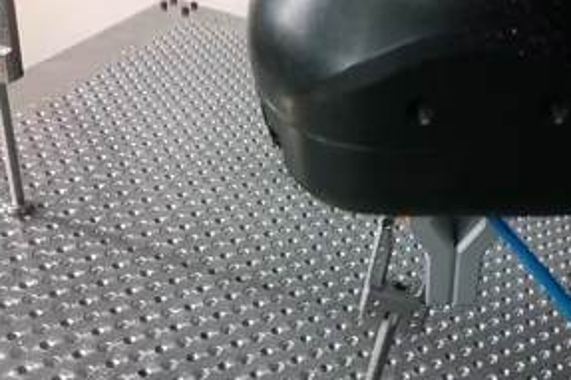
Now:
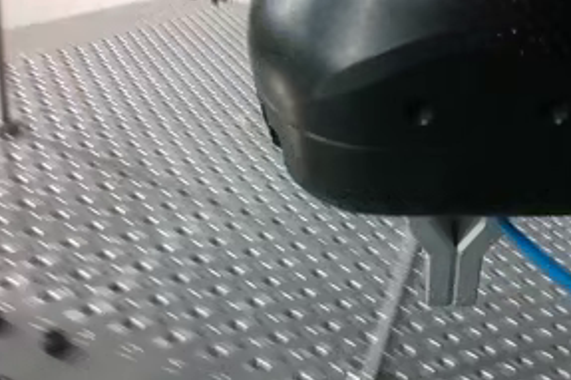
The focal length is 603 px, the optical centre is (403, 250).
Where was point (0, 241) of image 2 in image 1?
[45, 336]
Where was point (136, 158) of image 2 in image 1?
[138, 229]
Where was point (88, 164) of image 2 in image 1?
[99, 241]
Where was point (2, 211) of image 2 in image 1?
[40, 304]
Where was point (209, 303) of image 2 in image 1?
[220, 379]
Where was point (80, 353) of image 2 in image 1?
out of view
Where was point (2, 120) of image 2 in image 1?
[18, 202]
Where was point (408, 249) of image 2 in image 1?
[379, 358]
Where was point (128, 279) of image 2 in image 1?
[152, 364]
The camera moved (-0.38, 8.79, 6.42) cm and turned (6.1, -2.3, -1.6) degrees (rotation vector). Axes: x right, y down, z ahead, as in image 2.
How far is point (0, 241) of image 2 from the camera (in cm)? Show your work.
In image 1: (45, 336)
Lens distortion: small
Without the rotation = (45, 336) rotated by (-6.1, 2.3, 1.6) degrees = (67, 390)
Shift in y = 390 - 241 = 149 px
Pixels from centre = 390 - 250 = 140 px
Depth = (focal length * move down - pixels from centre * move ahead) / shift = (603 * 8.79 - 140 * 6.42) / 149 = (5300.37 - 898.8) / 149 = 4401.57 / 149 = 29.5 cm
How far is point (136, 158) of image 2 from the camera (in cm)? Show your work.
In image 1: (138, 229)
Lens distortion: small
Without the rotation = (138, 229) rotated by (-6.1, 2.3, 1.6) degrees = (166, 286)
Shift in y = 286 - 158 = 128 px
Pixels from centre = 286 - 250 = 36 px
Depth = (focal length * move down - pixels from centre * move ahead) / shift = (603 * 8.79 - 36 * 6.42) / 128 = (5300.37 - 231.12) / 128 = 5069.25 / 128 = 39.6 cm
